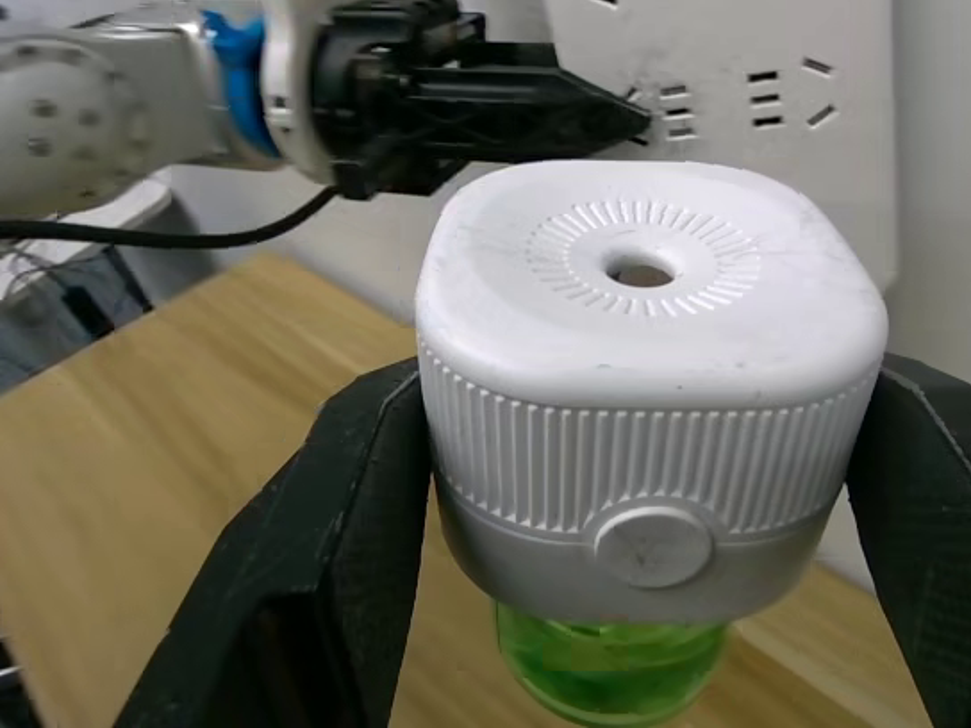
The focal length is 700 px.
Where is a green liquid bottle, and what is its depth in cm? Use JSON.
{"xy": [607, 664], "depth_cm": 9.8}
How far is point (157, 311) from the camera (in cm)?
60.6
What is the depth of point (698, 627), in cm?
8.7
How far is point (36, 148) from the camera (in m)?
0.211
